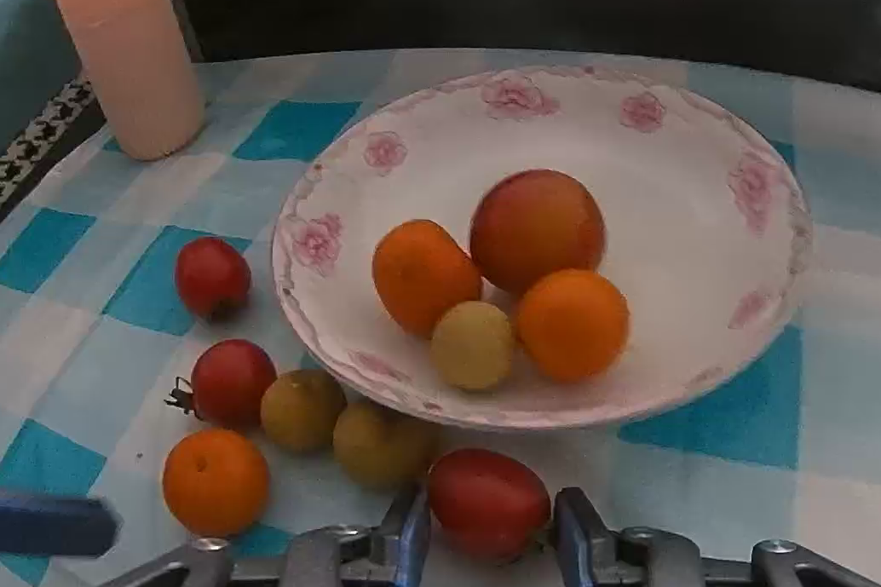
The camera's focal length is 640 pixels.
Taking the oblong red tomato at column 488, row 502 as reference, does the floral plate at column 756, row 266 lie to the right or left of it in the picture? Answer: right
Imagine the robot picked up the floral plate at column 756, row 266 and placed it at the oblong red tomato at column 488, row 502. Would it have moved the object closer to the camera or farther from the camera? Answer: closer
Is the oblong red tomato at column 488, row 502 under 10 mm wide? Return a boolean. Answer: false
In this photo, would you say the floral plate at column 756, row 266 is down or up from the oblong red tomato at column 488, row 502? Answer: up
